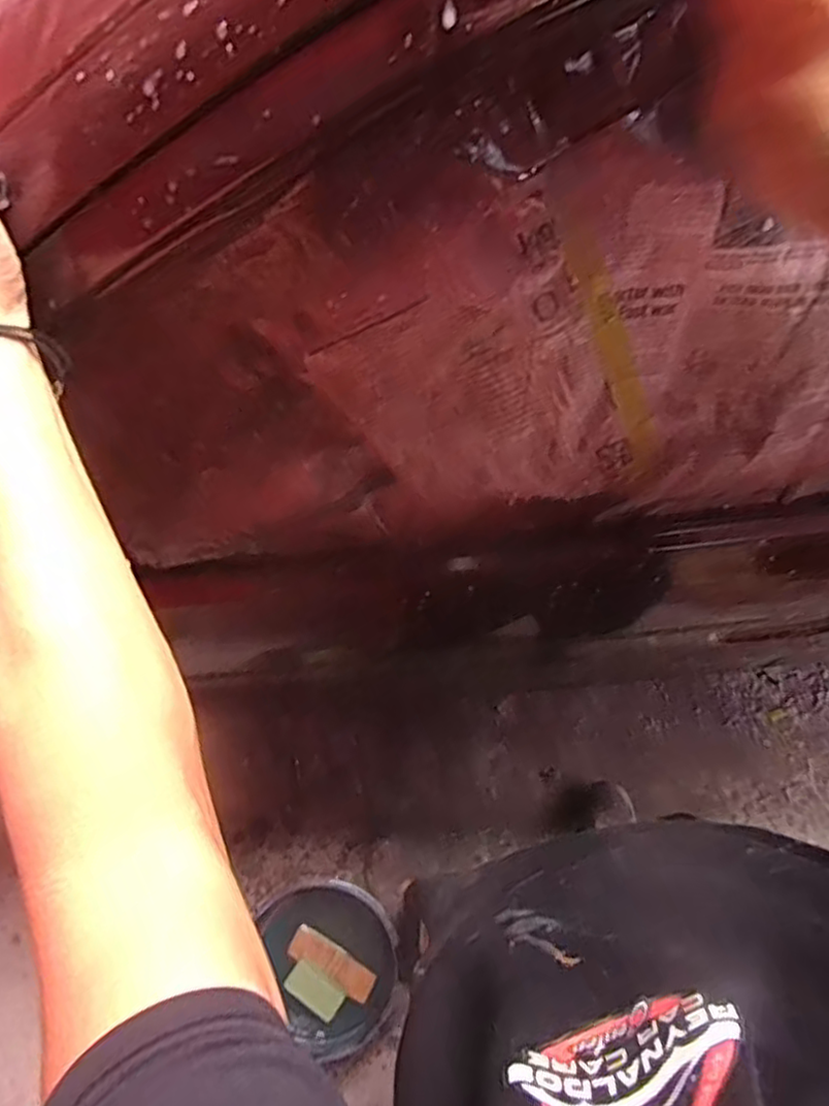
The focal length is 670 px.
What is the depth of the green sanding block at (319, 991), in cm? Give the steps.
Edge pixels: (290, 970), (339, 1010)
Physical size ≈ 10.2 cm
Size in pixels = √((339 - 290)² + (1010 - 970)²) = 63 px
Distance = focal length · physical size / size in pixels = 670 · 10.2 / 63 = 108.5 cm
